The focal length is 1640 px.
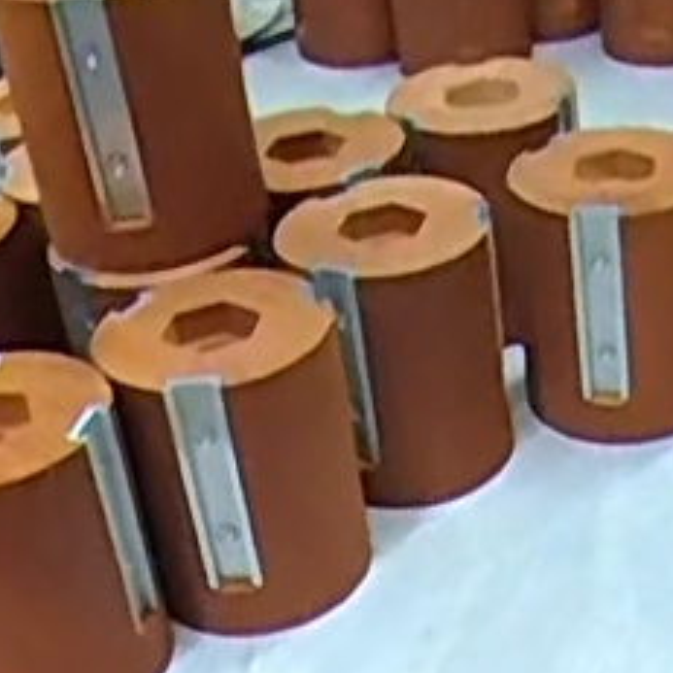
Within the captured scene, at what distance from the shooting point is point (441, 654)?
53.6 cm

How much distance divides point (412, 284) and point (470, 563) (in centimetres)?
10.1

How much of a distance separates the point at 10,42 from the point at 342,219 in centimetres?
12.8

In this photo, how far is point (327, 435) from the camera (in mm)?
550

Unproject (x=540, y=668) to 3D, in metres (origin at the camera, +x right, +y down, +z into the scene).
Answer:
(0.065, 0.107, 0.521)

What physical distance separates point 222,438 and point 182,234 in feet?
0.308

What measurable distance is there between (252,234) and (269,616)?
0.139 metres

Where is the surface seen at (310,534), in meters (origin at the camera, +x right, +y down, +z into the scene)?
(-0.009, 0.067, 0.557)

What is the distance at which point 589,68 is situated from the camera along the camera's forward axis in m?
0.967

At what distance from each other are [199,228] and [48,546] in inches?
5.41

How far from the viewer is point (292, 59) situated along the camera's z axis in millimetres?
1050

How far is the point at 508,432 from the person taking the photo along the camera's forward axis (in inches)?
24.67

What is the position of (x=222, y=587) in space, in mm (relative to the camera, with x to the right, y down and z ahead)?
(-38, 84, 552)

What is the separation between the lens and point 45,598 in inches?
20.22

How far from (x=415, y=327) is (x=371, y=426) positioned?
0.043 m

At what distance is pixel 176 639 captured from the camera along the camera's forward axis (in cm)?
56.1

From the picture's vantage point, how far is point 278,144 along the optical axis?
0.665 metres

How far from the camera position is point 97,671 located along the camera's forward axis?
1.750 feet
